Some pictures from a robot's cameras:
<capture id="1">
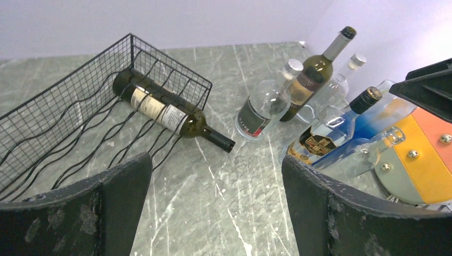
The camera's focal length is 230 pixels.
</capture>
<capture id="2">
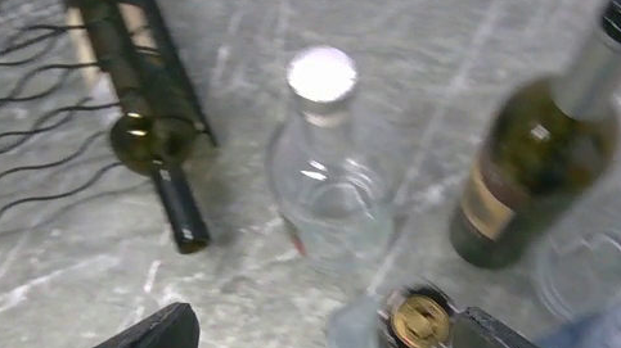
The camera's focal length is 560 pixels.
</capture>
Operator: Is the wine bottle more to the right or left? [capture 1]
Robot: Left
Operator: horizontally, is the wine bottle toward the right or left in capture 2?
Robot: Left
